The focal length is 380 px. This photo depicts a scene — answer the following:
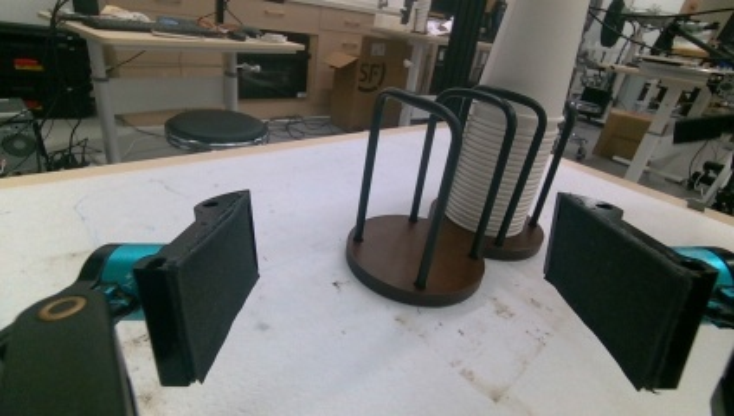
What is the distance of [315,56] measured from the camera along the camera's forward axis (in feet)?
9.319

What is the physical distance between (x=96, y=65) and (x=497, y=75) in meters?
1.691

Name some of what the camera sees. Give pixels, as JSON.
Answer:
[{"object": "holder", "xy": [412, 260]}]

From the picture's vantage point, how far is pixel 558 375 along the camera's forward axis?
21.8cm

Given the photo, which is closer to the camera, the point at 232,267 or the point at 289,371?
the point at 232,267

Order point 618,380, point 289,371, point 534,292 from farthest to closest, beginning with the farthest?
point 534,292, point 618,380, point 289,371

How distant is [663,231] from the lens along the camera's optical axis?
0.428 meters

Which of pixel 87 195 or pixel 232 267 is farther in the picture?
pixel 87 195

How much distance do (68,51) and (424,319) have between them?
2476 millimetres

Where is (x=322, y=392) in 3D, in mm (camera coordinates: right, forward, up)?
(-22, 187, -92)

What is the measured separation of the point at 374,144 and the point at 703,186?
134.54 inches

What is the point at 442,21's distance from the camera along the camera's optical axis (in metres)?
2.394

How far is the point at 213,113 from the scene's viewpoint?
4.301ft

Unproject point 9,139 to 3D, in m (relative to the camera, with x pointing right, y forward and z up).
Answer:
(-1.190, 1.242, 0.228)

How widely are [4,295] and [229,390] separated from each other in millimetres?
150

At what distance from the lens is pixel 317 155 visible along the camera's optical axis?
1.606 ft

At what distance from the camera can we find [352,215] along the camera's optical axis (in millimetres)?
357

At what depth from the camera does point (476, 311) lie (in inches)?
10.17
